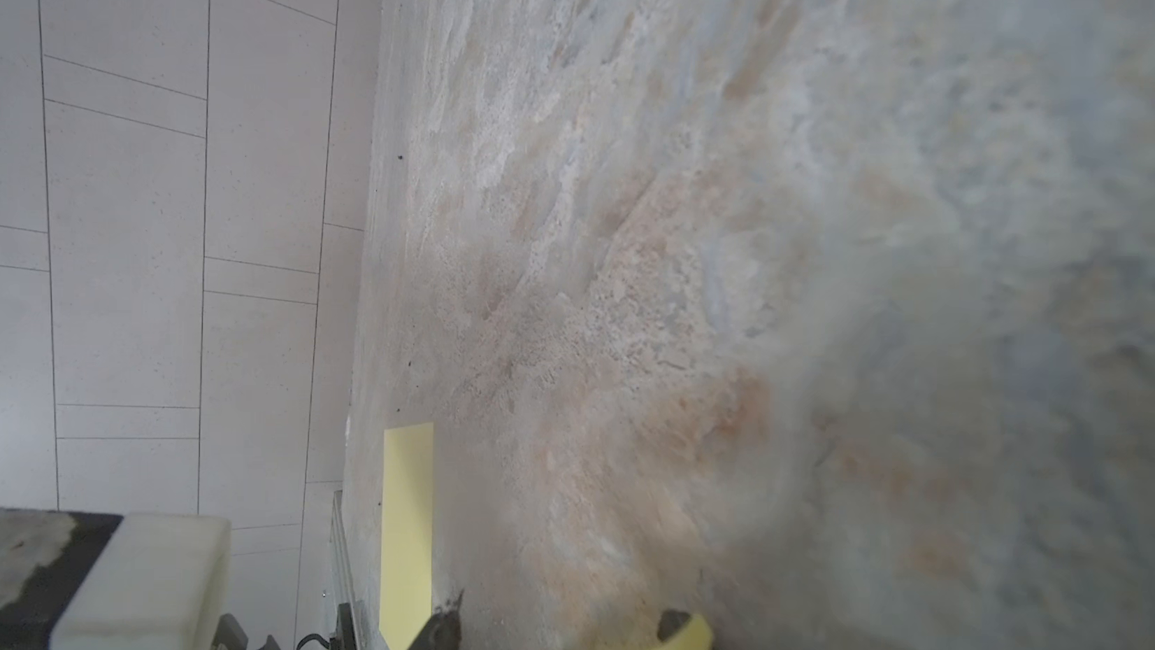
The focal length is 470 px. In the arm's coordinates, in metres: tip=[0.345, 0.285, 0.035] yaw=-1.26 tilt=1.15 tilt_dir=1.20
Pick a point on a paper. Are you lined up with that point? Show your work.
Paper: at (408, 442)
Going straight down, the gripper lands at: (653, 612)
Error right in the image: about -0.245 m
Error up in the image: about 0.033 m
Image right, in the arm's axes = (cos(yaw), sin(yaw)) = (cos(-1.26), sin(-1.26)) = (0.306, -0.952)
Image up, in the arm's axes = (-sin(yaw), cos(yaw)) = (0.952, 0.306)
Move = error right * image right + error up * image up = -0.245 * (0.306, -0.952) + 0.033 * (0.952, 0.306) = (-0.044, 0.243) m
New position = tip + move = (0.345, 0.285) + (-0.044, 0.243) = (0.301, 0.528) m
Length of the move = sqrt((-0.044)^2 + 0.243^2) = 0.247 m
Lined up (within 0.02 m)? 0.247 >= 0.02, so no
